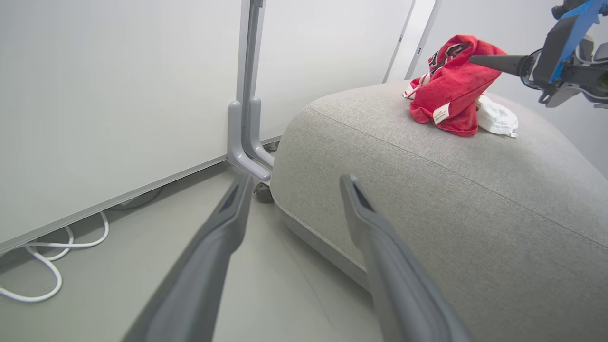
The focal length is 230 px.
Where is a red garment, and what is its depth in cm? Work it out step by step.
Position in the image: (451, 85)
Opposite edges: (435, 126), (471, 35)
Size in the image = √((471 − 435)² + (126 − 35)²) = 98 px
True size ≈ 14.5 cm
Depth = focal length × true size / size in the image = 230 × 14.5 / 98 = 34.0 cm
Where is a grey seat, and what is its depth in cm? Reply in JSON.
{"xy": [427, 199], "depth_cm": 30.7}
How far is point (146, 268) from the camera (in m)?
0.448
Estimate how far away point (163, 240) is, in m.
0.505
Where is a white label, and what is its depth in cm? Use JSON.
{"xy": [440, 113], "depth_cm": 34.2}
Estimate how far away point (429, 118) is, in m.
0.361
